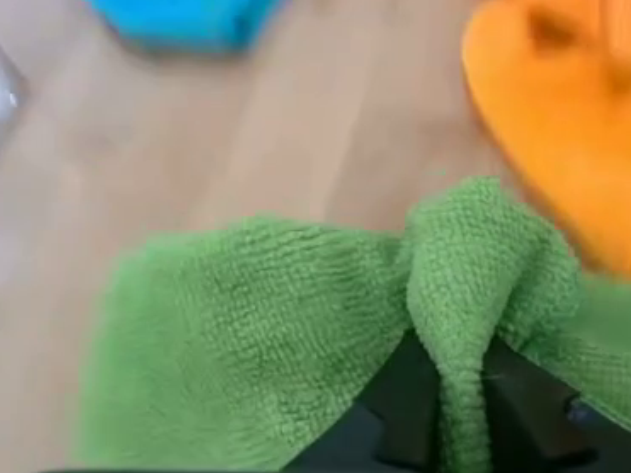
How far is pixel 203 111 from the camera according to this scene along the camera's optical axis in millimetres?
241

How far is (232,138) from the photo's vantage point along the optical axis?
23.0 cm

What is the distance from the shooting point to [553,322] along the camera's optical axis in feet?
0.365

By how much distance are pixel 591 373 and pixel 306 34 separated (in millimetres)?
196

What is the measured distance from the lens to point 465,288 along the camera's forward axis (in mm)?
99

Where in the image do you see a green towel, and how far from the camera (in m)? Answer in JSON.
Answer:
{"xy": [238, 349], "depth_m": 0.134}

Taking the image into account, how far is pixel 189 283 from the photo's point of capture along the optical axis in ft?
0.474

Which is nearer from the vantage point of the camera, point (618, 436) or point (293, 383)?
point (618, 436)

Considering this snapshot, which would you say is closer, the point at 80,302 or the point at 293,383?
the point at 293,383

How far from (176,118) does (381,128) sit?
88 millimetres

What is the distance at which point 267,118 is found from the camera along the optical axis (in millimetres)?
231

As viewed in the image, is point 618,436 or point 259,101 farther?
point 259,101

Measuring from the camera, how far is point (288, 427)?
12.3 centimetres

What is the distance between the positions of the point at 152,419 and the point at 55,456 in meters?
0.055

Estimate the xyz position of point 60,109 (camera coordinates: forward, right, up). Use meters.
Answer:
(0.263, -0.110, 0.055)

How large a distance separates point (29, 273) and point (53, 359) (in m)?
0.040

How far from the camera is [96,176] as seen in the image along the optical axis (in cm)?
23.7

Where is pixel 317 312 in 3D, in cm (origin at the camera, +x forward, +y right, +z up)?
(12.8, 0.1, -1.8)
